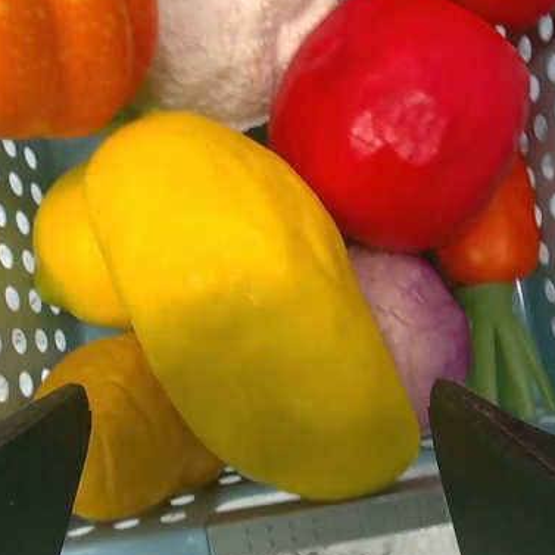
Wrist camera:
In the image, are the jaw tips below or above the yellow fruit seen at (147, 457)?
above
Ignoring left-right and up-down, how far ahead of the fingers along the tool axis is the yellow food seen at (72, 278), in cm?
about 5.1cm
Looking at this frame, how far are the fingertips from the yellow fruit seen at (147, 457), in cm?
about 4.3cm
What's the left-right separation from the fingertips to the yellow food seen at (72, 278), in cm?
6.1cm to the left
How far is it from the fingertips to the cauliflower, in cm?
about 11.6cm
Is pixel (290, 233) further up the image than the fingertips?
yes
